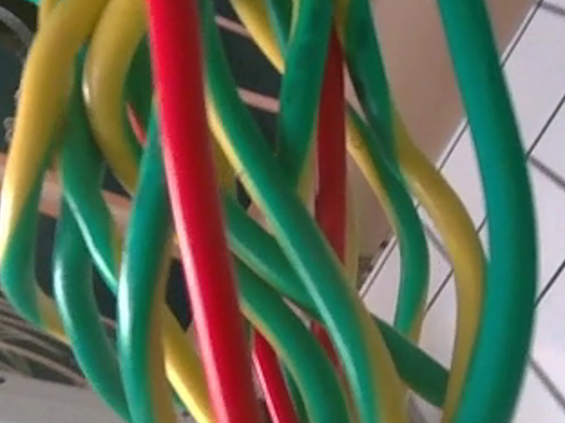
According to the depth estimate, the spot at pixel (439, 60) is 68.5 centimeters from the camera.
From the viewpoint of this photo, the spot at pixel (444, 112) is 66.9 centimeters away.
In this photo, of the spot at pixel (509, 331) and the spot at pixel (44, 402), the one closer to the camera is the spot at pixel (509, 331).
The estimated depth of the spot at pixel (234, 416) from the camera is 5.0 centimeters.
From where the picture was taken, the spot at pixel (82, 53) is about 6.4 centimeters away.
